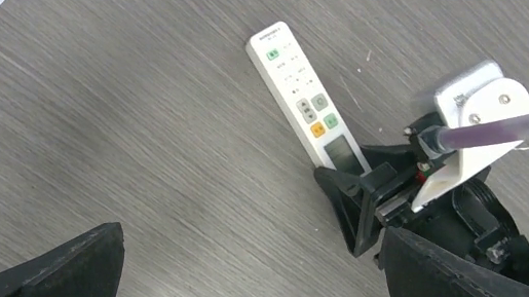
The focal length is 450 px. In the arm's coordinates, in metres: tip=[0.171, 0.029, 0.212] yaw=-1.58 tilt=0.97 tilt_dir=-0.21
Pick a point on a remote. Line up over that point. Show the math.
Remote: pixel (276, 53)
Going straight down, the gripper lands at: (180, 224)
Gap right in the picture: about 0.072 m
Gap up in the picture: about 0.135 m
Picture right, in the arm's axes = (cos(yaw), sin(yaw)) = (cos(-1.58), sin(-1.58)) = (-0.009, -1.000)
Picture up, in the arm's axes = (-sin(yaw), cos(yaw)) = (1.000, -0.009)
Move = gap right * picture right + gap up * picture up = 0.072 * (-0.009, -1.000) + 0.135 * (1.000, -0.009) = (0.134, -0.073) m
Target = tip + move = (0.171, 0.029) + (0.134, -0.073) = (0.305, -0.044) m
Length of the move = sqrt(0.134^2 + (-0.073)^2) = 0.153 m
Lined up to begin with (within 0.02 m)? 0.153 >= 0.02, so no
